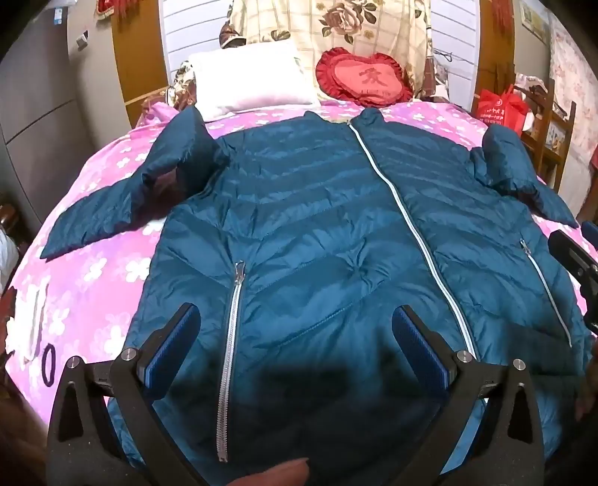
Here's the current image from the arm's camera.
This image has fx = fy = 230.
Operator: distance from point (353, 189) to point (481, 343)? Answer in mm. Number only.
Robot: 214
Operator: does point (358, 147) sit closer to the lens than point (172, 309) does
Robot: no
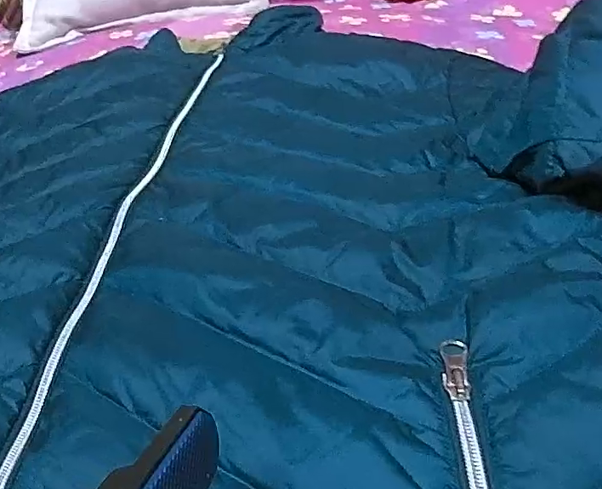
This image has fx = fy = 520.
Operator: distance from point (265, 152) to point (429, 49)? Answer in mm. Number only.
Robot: 220
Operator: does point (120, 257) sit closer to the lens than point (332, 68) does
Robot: yes
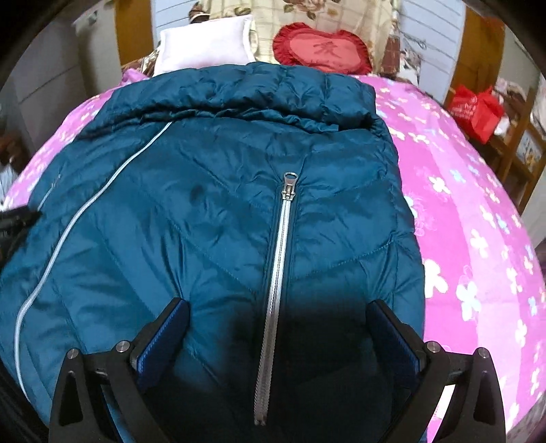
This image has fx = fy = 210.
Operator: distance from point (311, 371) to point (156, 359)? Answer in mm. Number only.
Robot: 70
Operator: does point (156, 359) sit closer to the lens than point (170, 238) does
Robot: yes
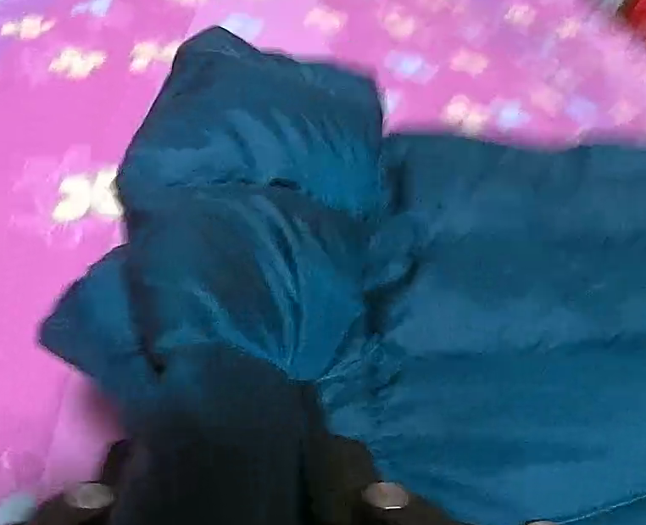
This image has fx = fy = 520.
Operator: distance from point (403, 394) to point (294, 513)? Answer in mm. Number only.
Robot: 101
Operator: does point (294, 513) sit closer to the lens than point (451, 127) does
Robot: yes
